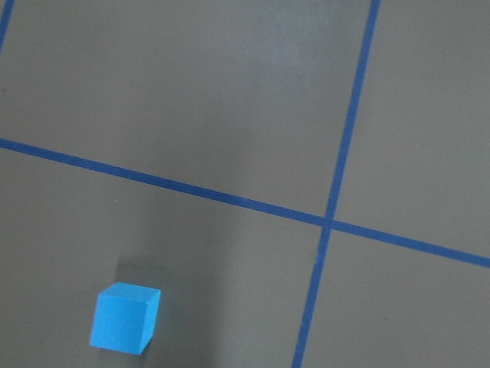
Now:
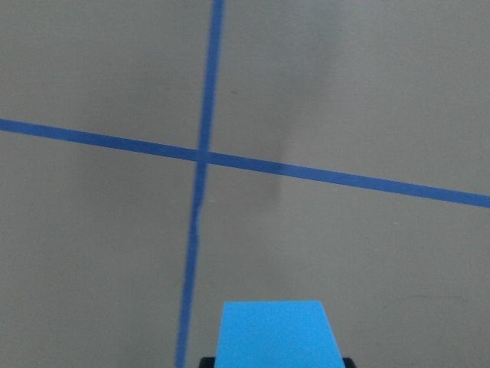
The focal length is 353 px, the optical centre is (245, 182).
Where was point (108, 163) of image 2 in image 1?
out of view
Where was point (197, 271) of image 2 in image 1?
out of view
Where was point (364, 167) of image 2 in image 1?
[93, 154]
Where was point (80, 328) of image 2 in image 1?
out of view
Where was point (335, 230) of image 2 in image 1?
[68, 202]
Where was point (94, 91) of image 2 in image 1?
out of view
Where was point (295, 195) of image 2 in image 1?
[39, 172]
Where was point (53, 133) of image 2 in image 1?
out of view
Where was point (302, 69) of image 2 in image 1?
[53, 78]
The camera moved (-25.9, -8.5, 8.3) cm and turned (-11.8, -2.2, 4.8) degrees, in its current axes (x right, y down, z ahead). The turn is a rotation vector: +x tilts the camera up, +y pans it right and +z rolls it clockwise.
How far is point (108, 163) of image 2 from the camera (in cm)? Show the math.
Same point in image 1: out of view, so can't triangulate
Depth ≈ 30.5 cm
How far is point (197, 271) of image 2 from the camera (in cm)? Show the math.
Same point in image 1: out of view, so can't triangulate
Depth ≈ 31.8 cm
